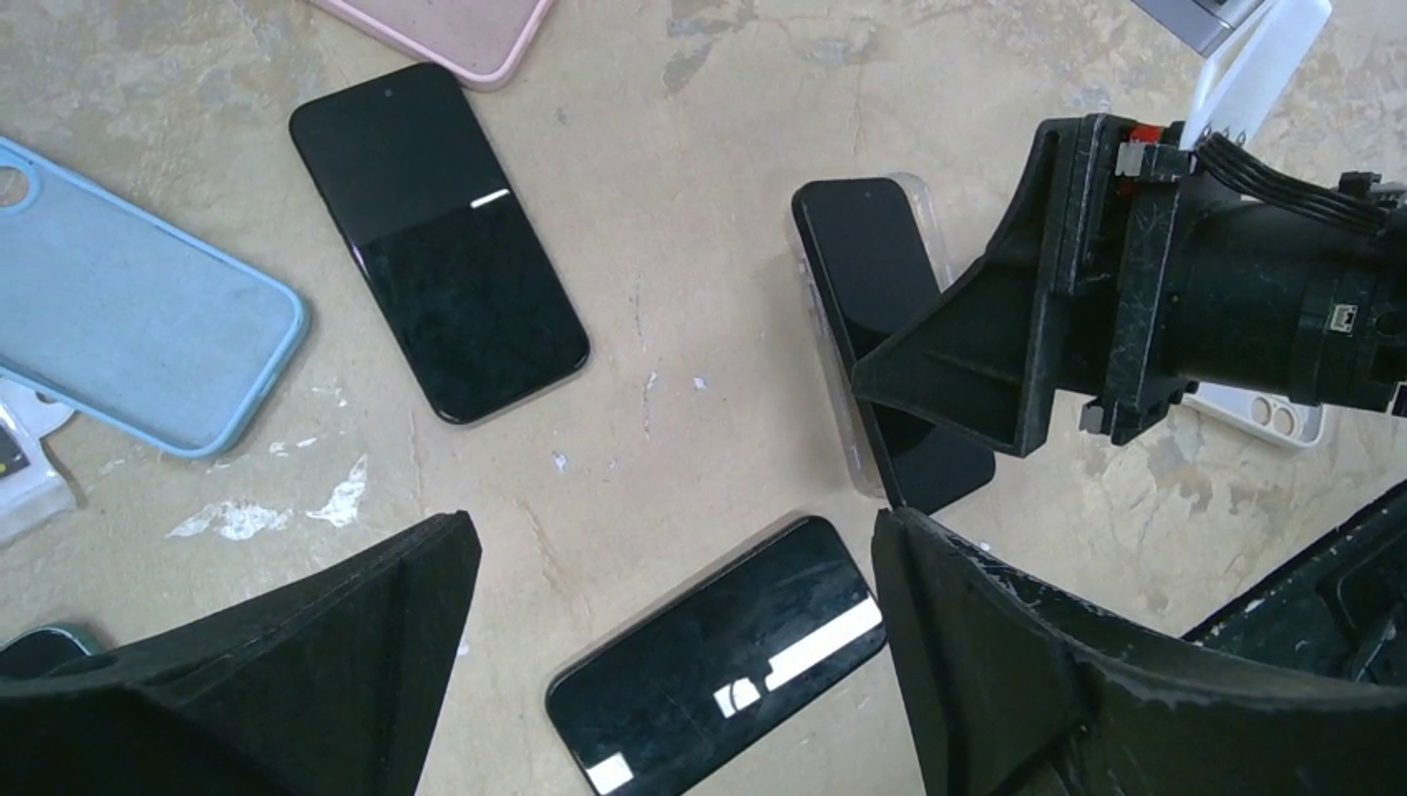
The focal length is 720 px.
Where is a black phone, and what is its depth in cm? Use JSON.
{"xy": [389, 136], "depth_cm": 29.6}
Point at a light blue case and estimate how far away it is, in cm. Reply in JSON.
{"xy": [153, 330], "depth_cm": 27.1}
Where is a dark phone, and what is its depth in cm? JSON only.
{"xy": [866, 256], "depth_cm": 30.8}
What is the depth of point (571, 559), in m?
0.305
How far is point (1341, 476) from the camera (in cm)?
41.4
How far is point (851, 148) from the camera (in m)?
0.357
